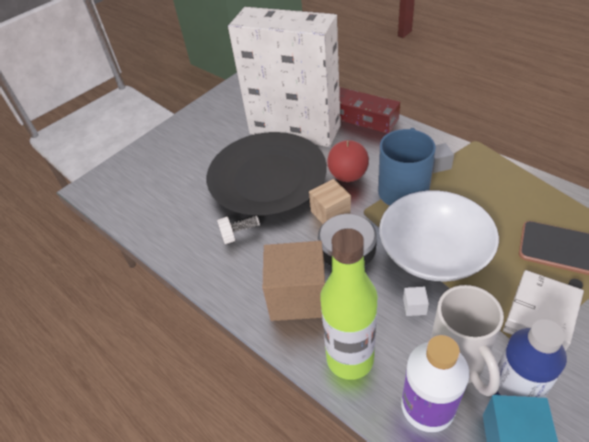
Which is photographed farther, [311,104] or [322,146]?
[322,146]

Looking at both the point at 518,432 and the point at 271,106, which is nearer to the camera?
the point at 518,432

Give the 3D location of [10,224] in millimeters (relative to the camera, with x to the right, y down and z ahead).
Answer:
(-1248, 14, 2212)

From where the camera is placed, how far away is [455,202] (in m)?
0.744

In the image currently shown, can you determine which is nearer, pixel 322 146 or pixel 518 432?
pixel 518 432

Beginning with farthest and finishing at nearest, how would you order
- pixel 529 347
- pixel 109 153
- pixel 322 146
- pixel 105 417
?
1. pixel 109 153
2. pixel 105 417
3. pixel 322 146
4. pixel 529 347

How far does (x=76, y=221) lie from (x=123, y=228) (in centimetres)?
152.1

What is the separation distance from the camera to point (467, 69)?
267.3cm

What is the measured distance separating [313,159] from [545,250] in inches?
15.20

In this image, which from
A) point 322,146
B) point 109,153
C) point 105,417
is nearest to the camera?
point 322,146

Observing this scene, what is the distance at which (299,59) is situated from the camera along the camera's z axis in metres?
0.792

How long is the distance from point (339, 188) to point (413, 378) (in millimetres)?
340

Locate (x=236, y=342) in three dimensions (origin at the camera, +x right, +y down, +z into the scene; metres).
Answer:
(-0.078, 0.165, 0.685)

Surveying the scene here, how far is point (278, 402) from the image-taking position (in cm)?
157.0

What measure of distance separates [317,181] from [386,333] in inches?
11.19

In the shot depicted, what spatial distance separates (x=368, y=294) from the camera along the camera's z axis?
0.507 m

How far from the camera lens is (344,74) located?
2752 millimetres

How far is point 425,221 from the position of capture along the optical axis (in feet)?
2.484

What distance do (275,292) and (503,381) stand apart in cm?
27.8

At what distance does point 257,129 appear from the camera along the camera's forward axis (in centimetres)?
93.7

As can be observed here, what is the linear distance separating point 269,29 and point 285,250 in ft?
1.159

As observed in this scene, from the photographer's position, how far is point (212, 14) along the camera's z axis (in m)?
2.530

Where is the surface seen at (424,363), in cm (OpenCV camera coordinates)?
(12.9, 14.0, 49.7)
